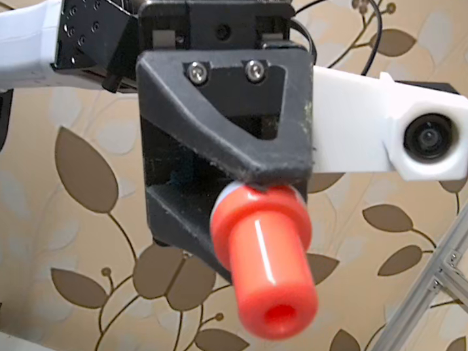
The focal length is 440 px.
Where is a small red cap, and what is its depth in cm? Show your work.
Pixel: (260, 222)
Edge pixels: (224, 265), (305, 258)
Size in the image = √((305 - 224)² + (265 - 258)²) = 81 px
Physical size ≈ 2.0 cm
Distance from the camera = focal length · physical size / size in the image = 440 · 2.0 / 81 = 10.9 cm
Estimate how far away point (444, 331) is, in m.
0.878
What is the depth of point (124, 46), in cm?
27.2
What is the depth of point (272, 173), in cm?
11.1
